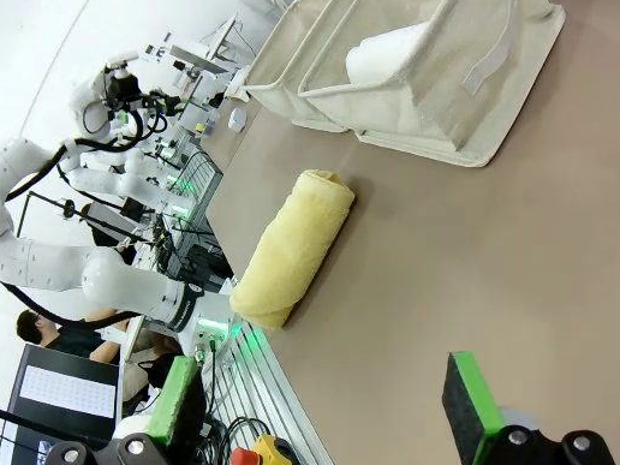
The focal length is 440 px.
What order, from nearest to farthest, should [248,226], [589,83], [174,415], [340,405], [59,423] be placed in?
[174,415], [589,83], [340,405], [248,226], [59,423]

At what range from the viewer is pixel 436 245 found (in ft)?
1.35

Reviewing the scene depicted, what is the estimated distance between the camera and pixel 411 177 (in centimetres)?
49.2

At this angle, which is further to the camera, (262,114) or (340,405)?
(262,114)

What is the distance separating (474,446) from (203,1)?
5001 millimetres

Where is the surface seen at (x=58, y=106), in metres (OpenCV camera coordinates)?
(-2.761, -1.401, 4.105)

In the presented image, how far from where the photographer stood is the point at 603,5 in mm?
330

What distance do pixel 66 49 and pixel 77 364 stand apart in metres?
4.05

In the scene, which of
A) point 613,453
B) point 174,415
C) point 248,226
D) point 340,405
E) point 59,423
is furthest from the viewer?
point 59,423

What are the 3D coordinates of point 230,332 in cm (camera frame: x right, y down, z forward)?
(-19.8, 24.4, 104.3)

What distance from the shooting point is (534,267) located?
0.31 metres

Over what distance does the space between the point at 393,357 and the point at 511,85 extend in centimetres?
28.9

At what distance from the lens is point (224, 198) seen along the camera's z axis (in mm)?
1099

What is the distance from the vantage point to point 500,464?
0.08 metres

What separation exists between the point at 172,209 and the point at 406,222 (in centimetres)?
178.5

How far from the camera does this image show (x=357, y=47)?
22.11 inches

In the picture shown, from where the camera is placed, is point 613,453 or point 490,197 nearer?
point 613,453

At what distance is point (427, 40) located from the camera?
0.33 meters

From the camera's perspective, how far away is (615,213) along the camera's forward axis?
263 mm

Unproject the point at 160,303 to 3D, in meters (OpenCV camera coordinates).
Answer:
(-0.360, 0.167, 0.997)

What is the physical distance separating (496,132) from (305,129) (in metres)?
0.50

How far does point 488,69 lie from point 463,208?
0.446ft

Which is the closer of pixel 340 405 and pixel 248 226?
pixel 340 405
